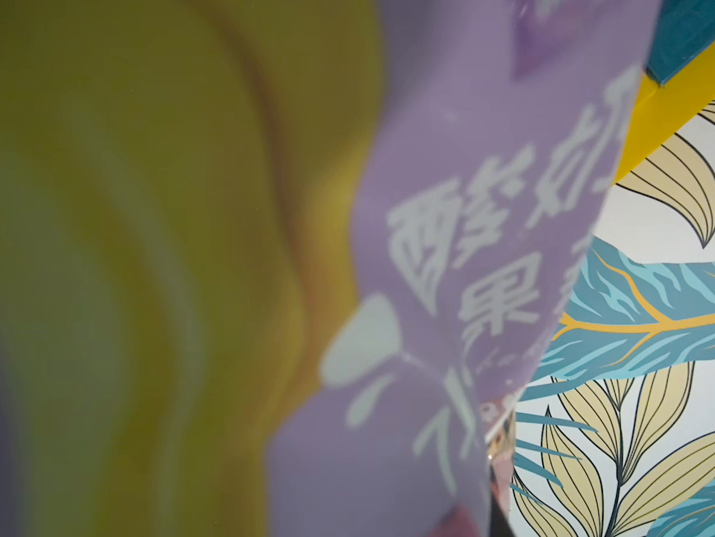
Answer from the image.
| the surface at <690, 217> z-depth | 17 inches |
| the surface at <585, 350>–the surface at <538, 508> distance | 11 inches |
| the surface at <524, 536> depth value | 25 inches |
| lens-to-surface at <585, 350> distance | 21 inches |
